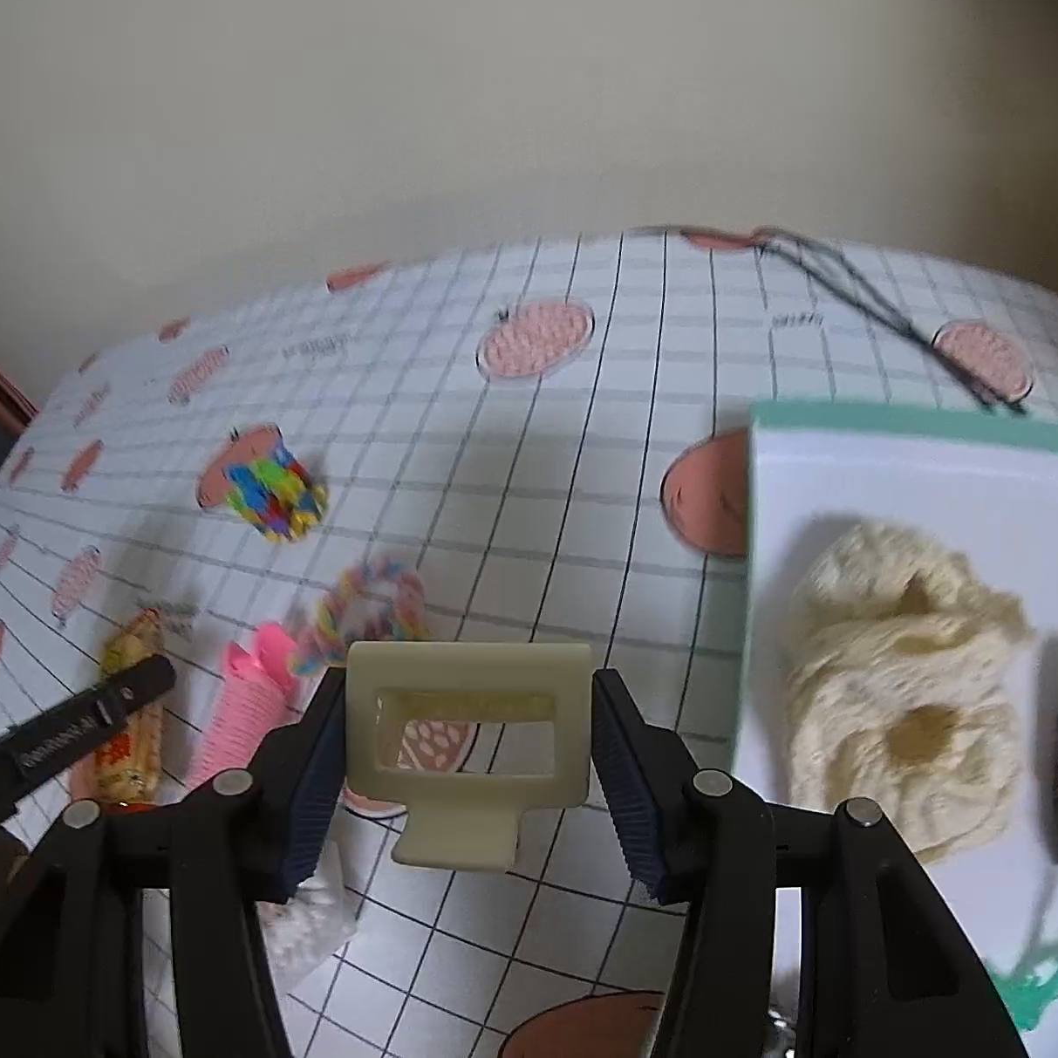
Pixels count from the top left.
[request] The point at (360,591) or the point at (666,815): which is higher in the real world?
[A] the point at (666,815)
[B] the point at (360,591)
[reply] A
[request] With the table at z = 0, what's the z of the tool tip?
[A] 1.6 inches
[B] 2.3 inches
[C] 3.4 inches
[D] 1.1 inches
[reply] B
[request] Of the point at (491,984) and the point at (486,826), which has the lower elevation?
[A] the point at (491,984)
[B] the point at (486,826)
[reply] A
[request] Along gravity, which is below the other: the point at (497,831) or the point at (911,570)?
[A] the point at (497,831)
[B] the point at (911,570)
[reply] B
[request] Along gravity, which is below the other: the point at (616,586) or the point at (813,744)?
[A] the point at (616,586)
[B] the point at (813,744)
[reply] A
